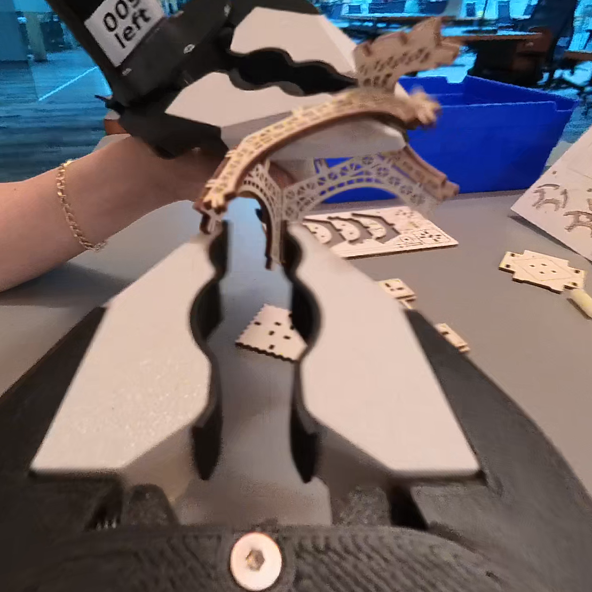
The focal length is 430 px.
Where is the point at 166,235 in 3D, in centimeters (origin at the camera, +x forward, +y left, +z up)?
(40.3, 12.7, 6.1)

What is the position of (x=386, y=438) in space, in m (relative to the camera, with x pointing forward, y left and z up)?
(0.071, -0.014, -0.022)

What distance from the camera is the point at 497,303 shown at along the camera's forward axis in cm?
33.5

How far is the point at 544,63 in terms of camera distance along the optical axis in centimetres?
322.9

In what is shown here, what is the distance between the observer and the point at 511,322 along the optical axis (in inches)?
12.47

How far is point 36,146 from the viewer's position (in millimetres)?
3167

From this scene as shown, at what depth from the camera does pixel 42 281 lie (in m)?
0.328

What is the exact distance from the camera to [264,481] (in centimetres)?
20.6

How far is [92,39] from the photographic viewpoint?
0.187 metres

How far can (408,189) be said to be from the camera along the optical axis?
0.147 metres

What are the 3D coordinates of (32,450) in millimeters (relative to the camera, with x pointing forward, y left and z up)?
(64, 40, -23)

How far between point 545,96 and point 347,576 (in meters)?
0.603

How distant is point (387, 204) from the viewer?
1.593 ft
